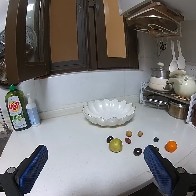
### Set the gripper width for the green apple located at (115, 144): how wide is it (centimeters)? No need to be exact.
5

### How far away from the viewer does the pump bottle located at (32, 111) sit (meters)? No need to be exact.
0.56

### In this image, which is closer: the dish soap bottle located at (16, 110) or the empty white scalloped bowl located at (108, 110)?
dish soap bottle

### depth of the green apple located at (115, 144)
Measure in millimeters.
380

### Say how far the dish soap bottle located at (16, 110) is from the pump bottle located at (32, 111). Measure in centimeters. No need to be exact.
9

